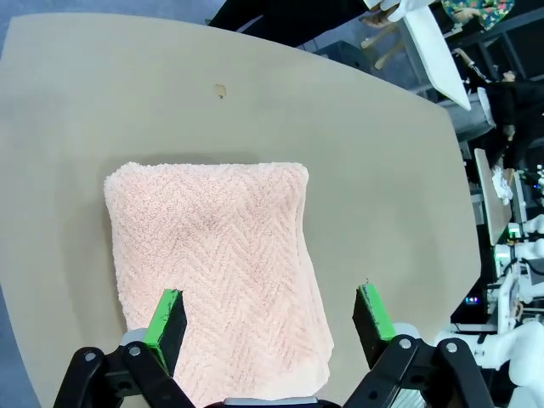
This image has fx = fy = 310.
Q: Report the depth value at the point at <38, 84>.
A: approx. 21.5cm
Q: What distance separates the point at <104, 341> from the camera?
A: approx. 22.6cm
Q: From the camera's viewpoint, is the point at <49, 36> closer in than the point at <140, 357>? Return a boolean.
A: false
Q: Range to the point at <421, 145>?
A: approx. 68.7cm
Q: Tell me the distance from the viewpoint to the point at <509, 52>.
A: approx. 309.6cm
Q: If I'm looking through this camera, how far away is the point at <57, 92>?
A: approx. 22.7cm
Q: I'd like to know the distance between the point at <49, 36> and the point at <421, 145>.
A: approx. 76.0cm
